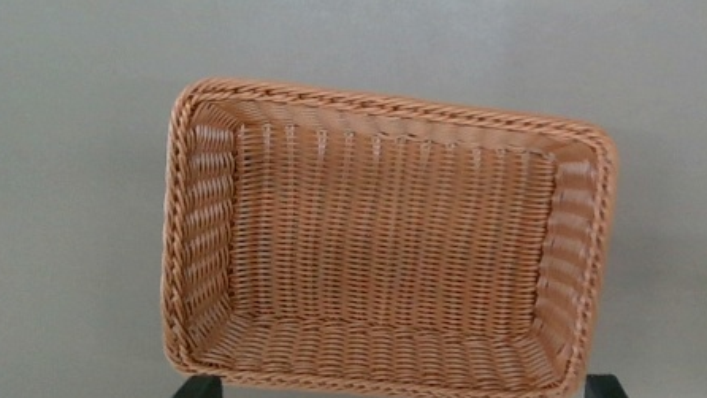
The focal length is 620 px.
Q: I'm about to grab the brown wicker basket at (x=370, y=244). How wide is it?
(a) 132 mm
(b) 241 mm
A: (b)
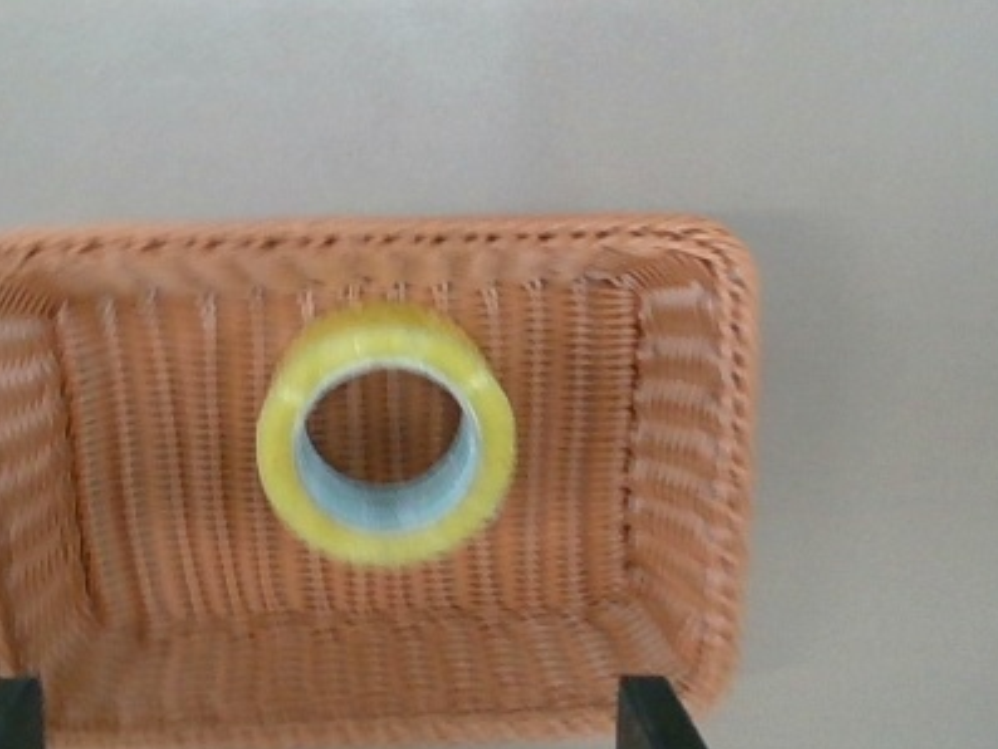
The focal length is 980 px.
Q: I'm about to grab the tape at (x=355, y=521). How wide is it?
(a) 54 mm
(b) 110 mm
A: (b)
